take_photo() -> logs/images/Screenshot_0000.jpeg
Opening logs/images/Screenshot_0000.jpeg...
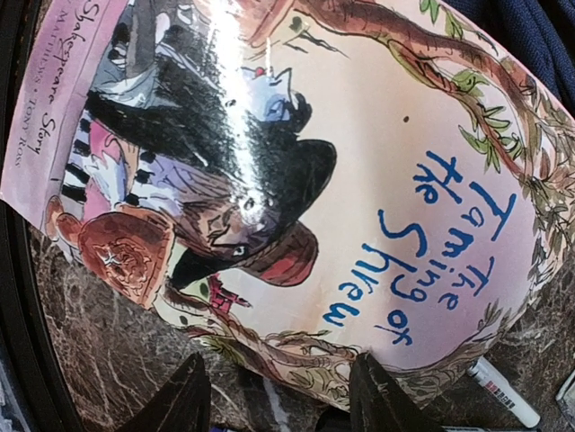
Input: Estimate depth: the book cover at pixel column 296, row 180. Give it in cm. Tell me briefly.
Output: It's about 8.2 cm away.
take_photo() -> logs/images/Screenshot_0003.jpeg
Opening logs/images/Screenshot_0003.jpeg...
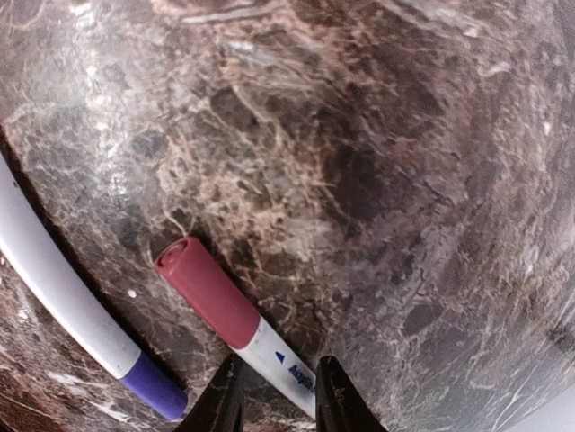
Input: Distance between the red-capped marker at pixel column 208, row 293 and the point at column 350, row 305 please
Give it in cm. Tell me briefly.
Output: I'd say 4.3 cm.
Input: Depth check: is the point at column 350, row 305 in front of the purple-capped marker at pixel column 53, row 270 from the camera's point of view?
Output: no
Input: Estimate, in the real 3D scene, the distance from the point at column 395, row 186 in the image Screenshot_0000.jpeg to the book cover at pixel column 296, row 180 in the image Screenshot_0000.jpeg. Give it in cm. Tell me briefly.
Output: They're about 2.7 cm apart.
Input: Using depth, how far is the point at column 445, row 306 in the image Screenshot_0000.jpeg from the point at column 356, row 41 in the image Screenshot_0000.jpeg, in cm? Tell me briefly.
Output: Looks like 8.3 cm.
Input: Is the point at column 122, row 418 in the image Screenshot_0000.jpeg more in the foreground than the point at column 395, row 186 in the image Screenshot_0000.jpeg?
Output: no
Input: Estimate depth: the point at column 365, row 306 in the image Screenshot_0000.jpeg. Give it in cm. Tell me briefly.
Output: Somewhere near 9.0 cm.
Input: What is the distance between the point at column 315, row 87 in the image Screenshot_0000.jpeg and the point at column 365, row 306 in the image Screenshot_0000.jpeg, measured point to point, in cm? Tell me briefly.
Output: roughly 6.5 cm
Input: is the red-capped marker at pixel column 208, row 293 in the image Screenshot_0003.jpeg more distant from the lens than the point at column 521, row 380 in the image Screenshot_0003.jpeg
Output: no
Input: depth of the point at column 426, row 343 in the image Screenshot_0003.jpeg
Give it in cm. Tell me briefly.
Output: It's roughly 10.6 cm from the lens.
